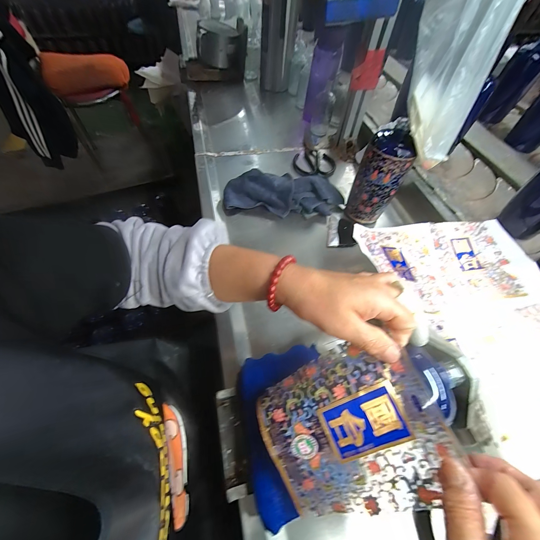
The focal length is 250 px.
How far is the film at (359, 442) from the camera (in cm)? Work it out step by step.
Opposite edges: (261, 437), (456, 437)
Physical size ~ 17.0 cm
Apparent size = 456 - 261 = 195 px
Distance from the camera = focal length * physical size / apparent size = 250 * 17.0 / 195 = 21.8 cm
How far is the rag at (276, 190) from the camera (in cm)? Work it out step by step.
Opposite edges: (223, 191), (344, 199)
Physical size ~ 25.8 cm
Apparent size = sqrt((344 - 223)**2 + (199 - 191)**2) = 121 px
Distance from the camera = focal length * physical size / apparent size = 250 * 25.8 / 121 = 53.3 cm
